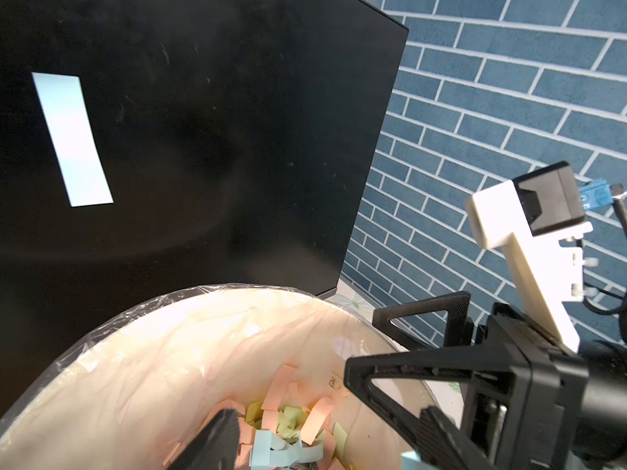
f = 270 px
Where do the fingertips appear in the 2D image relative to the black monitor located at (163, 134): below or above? Below
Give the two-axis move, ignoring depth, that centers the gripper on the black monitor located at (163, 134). Left by 11.9 cm / up by 7.5 cm
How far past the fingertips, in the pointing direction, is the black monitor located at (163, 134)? 15.2 cm
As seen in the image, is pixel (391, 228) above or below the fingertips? Above
